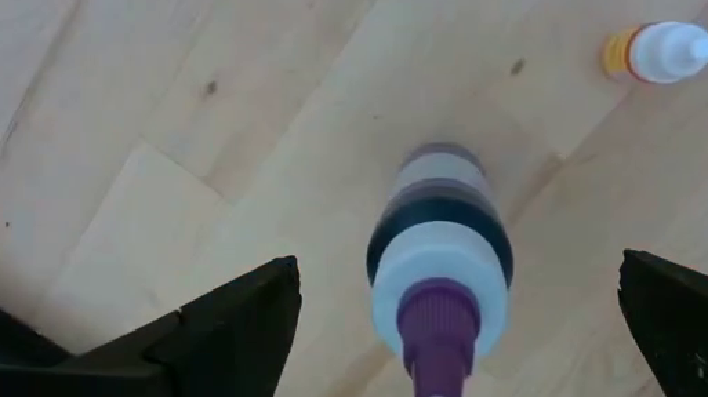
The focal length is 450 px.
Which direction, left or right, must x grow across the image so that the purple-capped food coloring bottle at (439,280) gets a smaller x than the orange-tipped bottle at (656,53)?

right

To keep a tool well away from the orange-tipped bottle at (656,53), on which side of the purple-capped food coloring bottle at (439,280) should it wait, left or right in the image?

left

